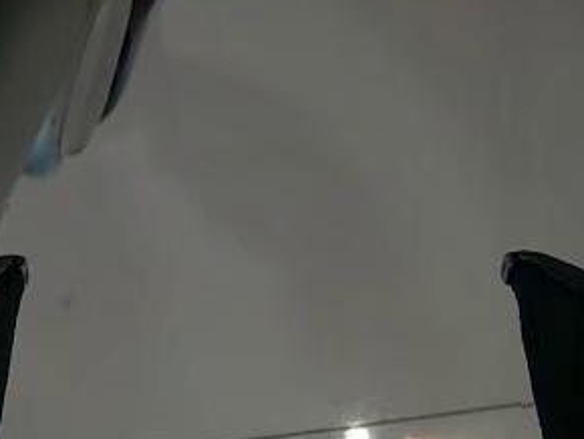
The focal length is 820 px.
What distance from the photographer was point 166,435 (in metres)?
0.760

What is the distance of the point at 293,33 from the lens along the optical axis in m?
0.602

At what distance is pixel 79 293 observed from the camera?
686 millimetres

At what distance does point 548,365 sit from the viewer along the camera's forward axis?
109 mm

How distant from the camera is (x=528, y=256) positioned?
0.116 m

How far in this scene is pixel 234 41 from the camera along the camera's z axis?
23.56 inches

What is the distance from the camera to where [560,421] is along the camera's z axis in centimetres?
10.5
